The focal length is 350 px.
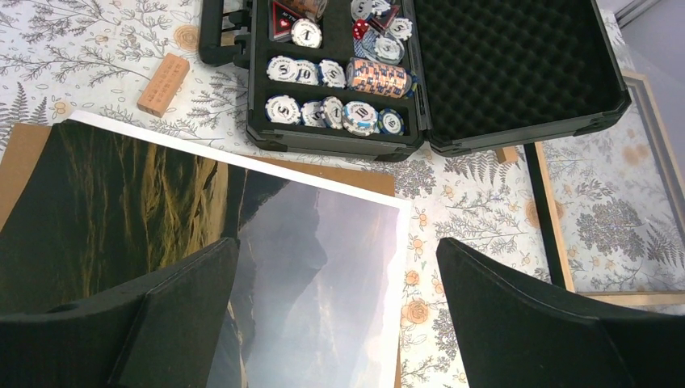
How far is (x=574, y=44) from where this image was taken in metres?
0.398

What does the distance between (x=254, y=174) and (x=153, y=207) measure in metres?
0.107

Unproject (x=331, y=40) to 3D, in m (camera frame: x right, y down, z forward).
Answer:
(-0.015, -0.193, 0.426)

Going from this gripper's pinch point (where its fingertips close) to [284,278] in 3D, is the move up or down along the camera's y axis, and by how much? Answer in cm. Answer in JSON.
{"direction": "down", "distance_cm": 6.7}

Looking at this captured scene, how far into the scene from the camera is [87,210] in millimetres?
331

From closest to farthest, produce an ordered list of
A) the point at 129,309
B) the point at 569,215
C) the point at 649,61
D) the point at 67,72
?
1. the point at 129,309
2. the point at 67,72
3. the point at 569,215
4. the point at 649,61

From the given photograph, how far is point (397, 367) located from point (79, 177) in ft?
1.249

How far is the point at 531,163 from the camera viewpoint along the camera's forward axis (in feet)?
1.752

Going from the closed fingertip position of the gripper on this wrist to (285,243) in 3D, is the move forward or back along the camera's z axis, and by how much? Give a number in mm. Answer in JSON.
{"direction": "forward", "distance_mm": 231}

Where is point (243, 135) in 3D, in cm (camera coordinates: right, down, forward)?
(-11.8, -7.3, 40.8)

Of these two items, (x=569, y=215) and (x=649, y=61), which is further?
(x=649, y=61)

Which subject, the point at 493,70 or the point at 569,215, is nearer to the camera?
the point at 493,70

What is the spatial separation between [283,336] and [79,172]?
259mm

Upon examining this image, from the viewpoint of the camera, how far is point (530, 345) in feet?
0.255

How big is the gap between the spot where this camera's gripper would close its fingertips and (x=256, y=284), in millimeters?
238

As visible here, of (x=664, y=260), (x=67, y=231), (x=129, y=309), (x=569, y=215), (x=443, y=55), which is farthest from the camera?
(x=664, y=260)

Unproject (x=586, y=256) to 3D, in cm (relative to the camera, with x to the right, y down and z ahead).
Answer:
(36.6, 8.9, 52.0)

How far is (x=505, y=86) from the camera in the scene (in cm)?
41.8

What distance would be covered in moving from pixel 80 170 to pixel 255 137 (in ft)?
0.566

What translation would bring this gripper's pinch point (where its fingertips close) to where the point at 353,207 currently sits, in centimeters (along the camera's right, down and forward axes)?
(1.3, -0.7, 27.0)

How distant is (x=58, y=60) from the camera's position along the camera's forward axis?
0.368 meters

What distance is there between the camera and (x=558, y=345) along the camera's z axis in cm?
6.8

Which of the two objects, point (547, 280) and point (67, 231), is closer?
point (67, 231)

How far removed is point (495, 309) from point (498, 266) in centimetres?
1.6

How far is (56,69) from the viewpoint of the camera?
365 mm

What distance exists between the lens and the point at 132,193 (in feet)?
1.140

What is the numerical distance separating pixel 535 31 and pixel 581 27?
0.155 ft
